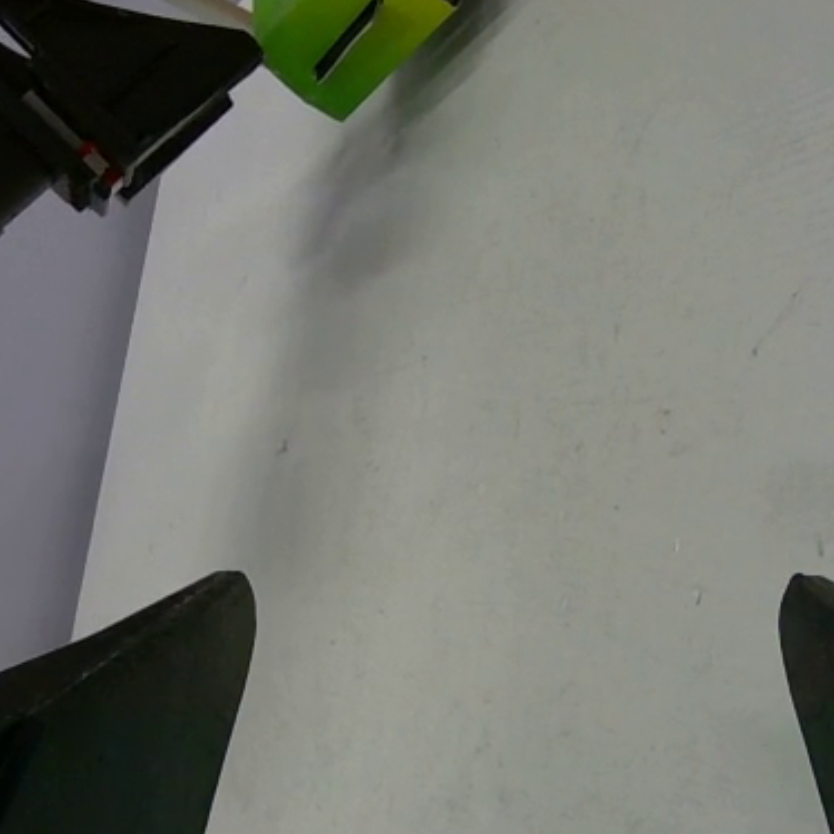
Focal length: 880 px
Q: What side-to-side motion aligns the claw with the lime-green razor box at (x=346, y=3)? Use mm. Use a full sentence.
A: I need to move sideways to line up with the lime-green razor box at (x=346, y=3), and the move is 72 millimeters left.
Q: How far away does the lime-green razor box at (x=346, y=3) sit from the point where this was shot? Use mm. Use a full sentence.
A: By my estimate, the lime-green razor box at (x=346, y=3) is 383 millimeters from the camera.
